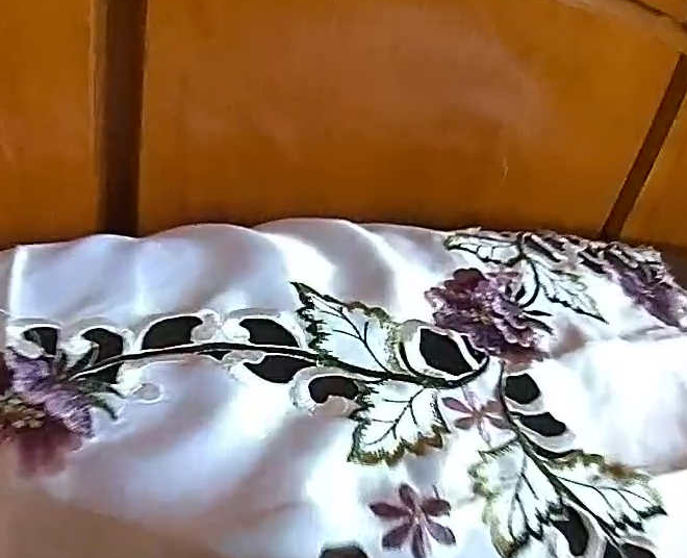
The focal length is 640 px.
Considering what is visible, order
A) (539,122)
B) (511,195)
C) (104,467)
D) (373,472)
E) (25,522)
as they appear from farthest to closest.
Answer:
(511,195) → (539,122) → (373,472) → (104,467) → (25,522)

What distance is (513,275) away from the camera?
1.076ft

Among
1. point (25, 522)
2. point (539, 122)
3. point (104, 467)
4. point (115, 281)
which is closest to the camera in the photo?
point (25, 522)

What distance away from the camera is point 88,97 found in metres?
0.28

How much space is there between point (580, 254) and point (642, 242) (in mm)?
182

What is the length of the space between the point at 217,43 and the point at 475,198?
20.1 centimetres

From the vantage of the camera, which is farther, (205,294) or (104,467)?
(205,294)

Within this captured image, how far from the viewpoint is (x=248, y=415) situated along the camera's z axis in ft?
0.67

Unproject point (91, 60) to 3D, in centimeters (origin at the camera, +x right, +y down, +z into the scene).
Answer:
(-10.7, -10.7, 26.9)

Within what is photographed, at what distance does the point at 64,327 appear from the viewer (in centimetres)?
21.8

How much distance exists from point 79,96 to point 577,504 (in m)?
0.27

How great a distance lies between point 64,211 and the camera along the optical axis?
12.05 inches

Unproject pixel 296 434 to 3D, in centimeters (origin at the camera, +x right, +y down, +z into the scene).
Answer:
(-1.5, 5.1, 20.5)

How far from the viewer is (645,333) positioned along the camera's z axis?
1.081 feet

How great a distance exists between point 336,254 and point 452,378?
8.1 cm

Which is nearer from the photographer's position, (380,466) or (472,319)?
(380,466)

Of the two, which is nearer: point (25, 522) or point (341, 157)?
point (25, 522)

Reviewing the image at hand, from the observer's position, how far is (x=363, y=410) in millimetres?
220

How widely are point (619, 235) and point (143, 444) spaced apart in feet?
1.45

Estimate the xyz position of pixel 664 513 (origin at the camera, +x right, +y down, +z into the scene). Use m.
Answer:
(0.135, 0.083, 0.227)

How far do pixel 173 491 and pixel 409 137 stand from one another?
0.853ft

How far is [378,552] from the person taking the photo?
0.586 ft

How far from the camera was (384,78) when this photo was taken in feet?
1.11
